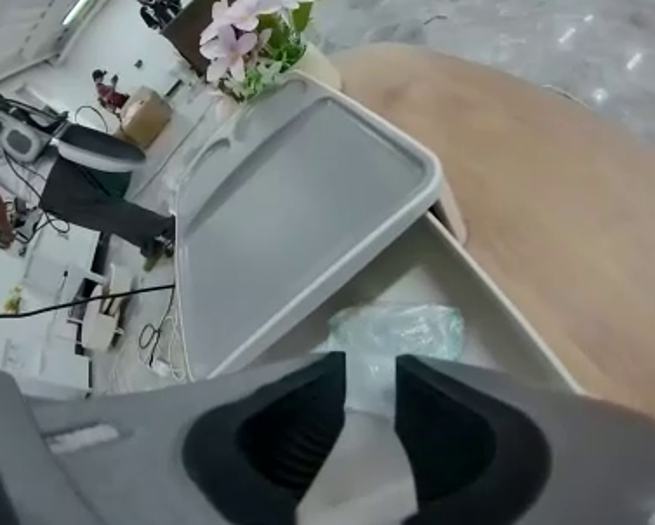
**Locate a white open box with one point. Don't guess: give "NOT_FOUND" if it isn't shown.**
[473, 312]

